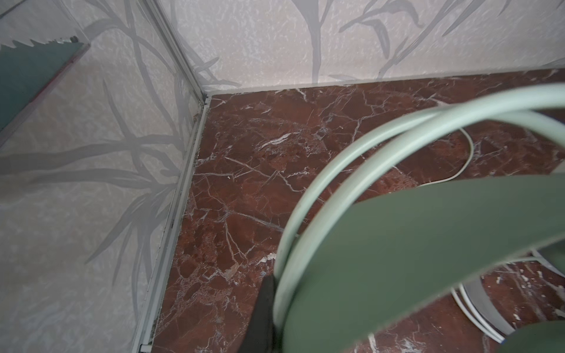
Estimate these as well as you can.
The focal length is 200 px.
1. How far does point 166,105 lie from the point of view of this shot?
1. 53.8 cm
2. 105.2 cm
1
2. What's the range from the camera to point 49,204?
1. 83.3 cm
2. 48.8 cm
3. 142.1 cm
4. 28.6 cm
4
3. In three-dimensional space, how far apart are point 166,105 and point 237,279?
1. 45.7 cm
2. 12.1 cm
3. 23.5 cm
1
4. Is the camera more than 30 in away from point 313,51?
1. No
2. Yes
1
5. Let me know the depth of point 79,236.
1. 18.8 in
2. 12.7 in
2
